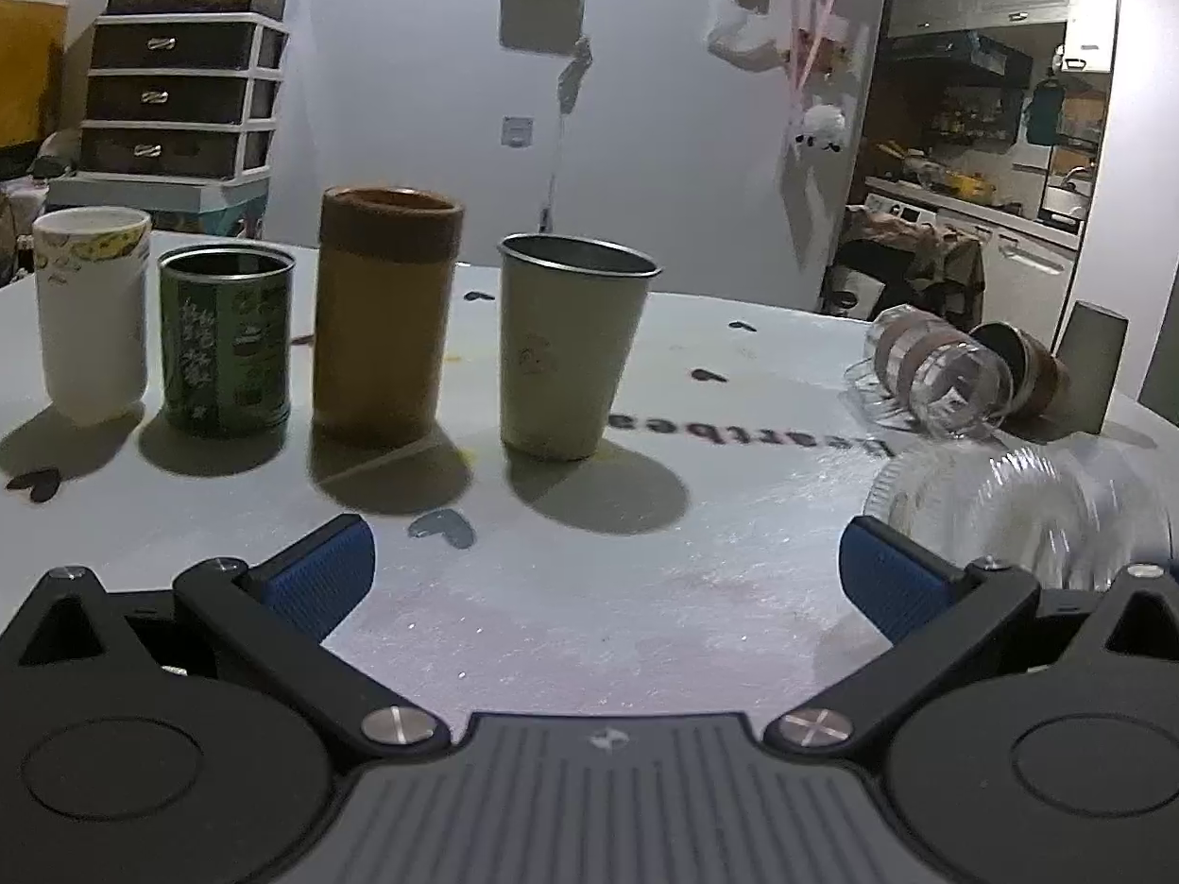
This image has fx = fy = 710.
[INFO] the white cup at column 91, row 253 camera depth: 25.5 centimeters
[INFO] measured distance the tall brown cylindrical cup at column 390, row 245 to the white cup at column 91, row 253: 14.5 centimeters
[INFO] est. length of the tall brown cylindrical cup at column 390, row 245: 13.3 centimeters
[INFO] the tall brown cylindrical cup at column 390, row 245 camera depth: 30.6 centimeters
